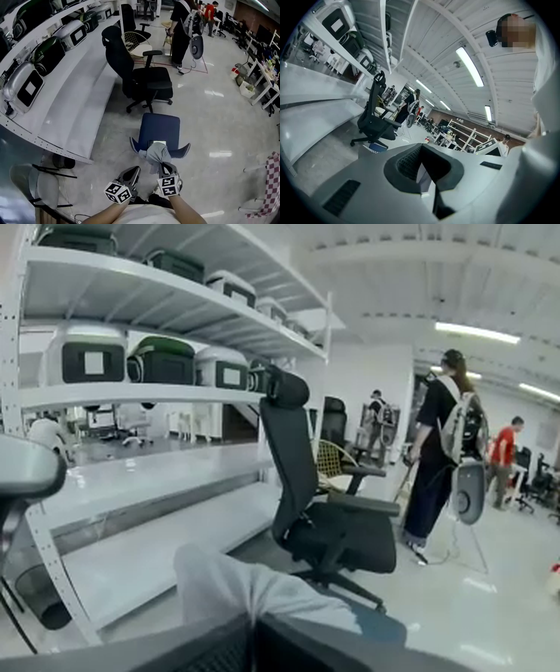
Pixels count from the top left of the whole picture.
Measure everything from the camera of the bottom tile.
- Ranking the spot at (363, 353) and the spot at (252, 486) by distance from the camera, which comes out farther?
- The spot at (363, 353)
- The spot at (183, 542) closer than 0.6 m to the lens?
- No
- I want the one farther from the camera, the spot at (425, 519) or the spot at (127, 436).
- The spot at (127, 436)
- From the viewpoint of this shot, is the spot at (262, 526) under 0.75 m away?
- No
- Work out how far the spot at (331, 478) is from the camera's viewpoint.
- 1.73 m
